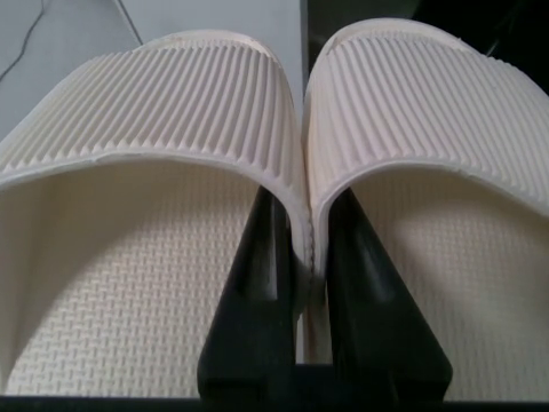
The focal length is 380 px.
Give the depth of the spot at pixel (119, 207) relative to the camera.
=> About 16.8 cm.
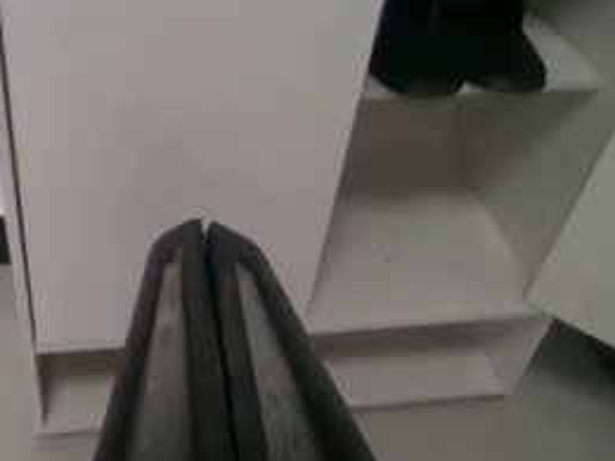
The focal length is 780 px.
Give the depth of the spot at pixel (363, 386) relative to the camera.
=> About 93.3 cm.
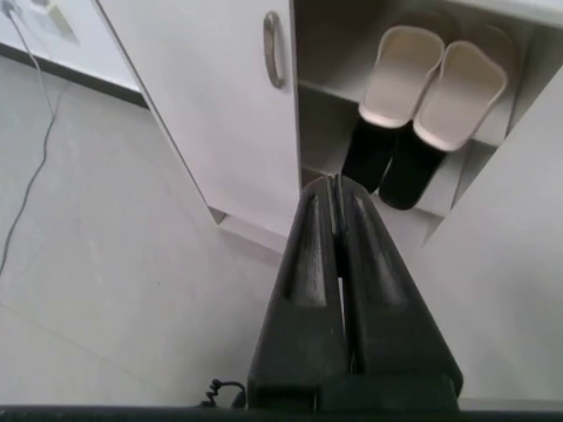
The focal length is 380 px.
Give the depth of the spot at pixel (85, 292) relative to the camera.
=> About 116.1 cm.
